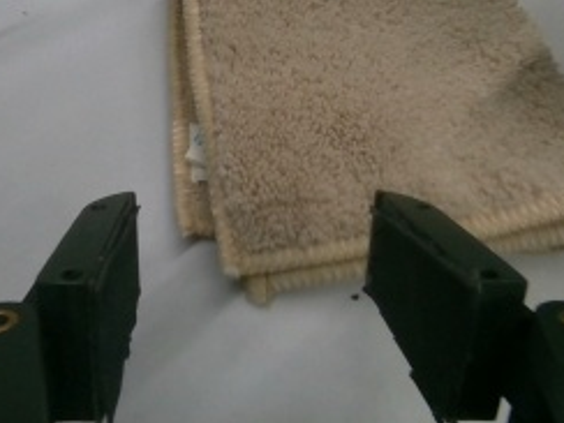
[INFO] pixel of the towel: (370, 98)
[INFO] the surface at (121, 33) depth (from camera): 176 mm.
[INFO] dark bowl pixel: Not in frame.
